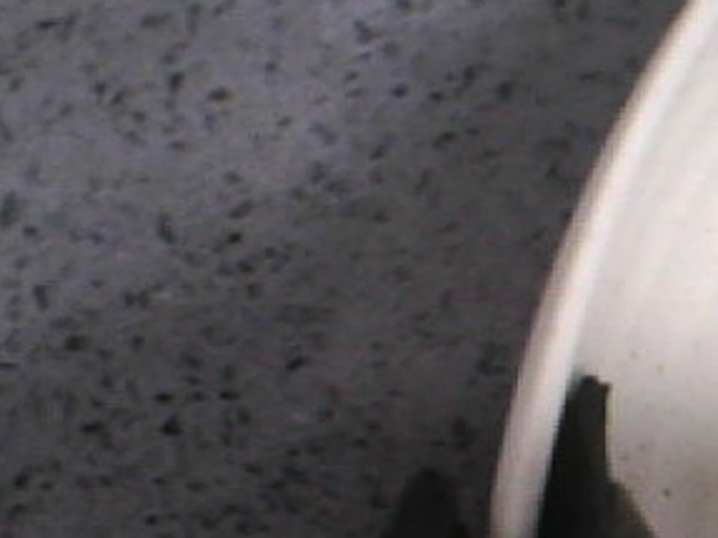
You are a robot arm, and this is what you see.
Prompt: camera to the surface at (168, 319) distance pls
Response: Close to 15.4 centimetres.

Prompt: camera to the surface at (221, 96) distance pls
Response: Close to 15.5 centimetres.

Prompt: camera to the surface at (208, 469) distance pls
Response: Close to 15.5 centimetres.

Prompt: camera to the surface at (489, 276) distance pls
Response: Close to 15.9 centimetres.

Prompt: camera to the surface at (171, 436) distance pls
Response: Close to 15.4 centimetres.

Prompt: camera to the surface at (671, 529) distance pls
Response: Close to 15.2 centimetres.

